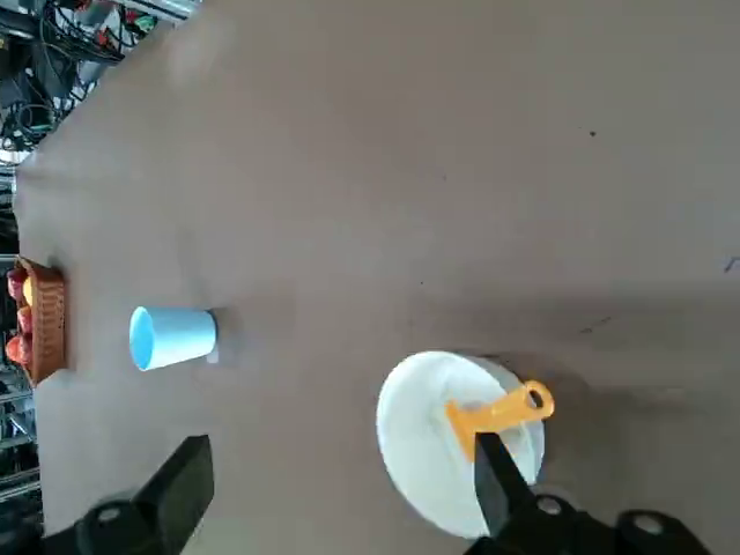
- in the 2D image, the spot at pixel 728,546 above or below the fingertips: below
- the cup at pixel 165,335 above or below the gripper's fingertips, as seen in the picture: above
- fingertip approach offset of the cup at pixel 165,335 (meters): 0.352
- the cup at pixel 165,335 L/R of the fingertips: left
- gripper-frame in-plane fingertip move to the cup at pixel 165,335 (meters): left 0.229, then down 0.051
